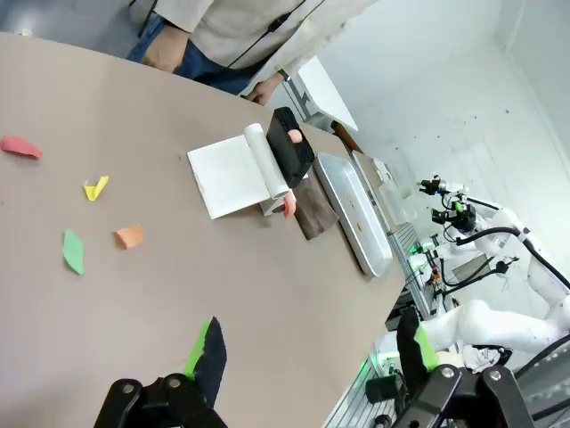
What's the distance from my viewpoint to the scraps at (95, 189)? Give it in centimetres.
About 28 cm from the camera.
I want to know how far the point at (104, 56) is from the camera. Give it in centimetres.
36 cm.
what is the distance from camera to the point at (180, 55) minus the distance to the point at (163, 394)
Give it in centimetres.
Around 54 cm deeper.
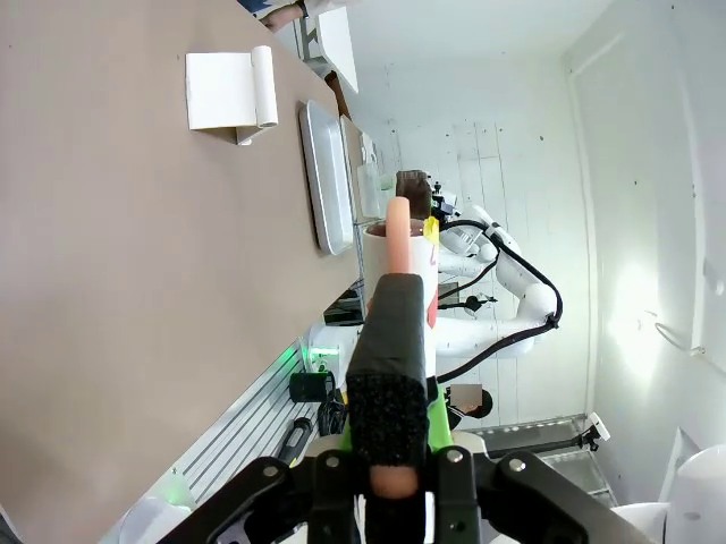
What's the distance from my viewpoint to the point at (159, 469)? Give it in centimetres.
About 32 cm from the camera.
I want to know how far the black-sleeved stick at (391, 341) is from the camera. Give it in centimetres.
11 cm.
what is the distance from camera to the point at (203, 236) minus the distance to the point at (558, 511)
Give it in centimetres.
Around 38 cm deeper.
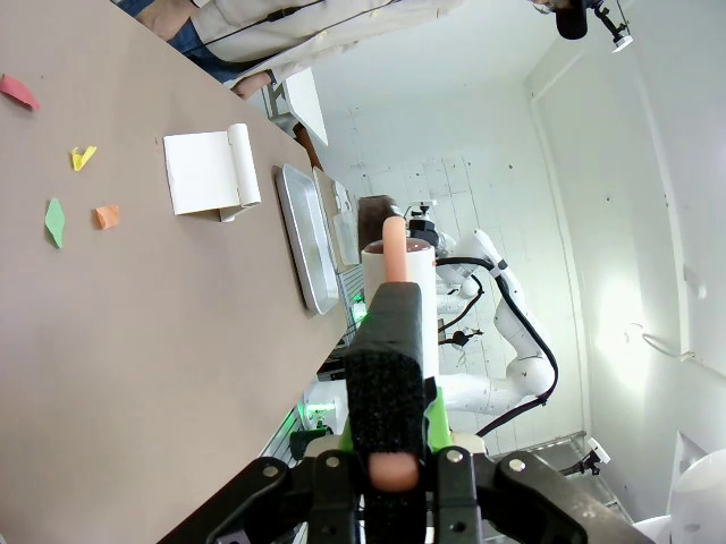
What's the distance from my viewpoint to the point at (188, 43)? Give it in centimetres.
About 67 cm from the camera.
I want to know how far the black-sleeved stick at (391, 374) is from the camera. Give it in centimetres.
9 cm.
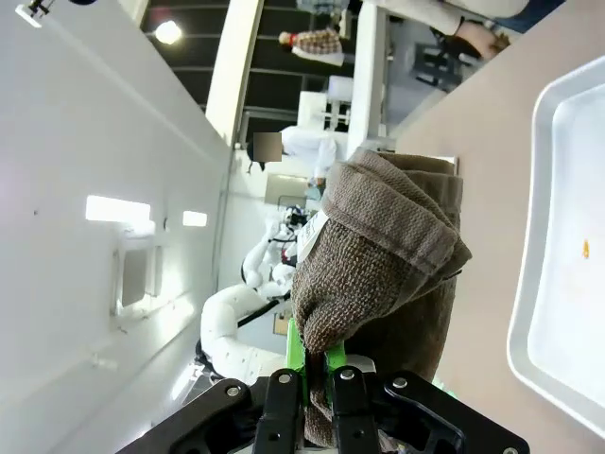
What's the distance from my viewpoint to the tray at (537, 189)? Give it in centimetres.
About 35 cm from the camera.
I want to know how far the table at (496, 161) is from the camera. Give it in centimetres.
49 cm.
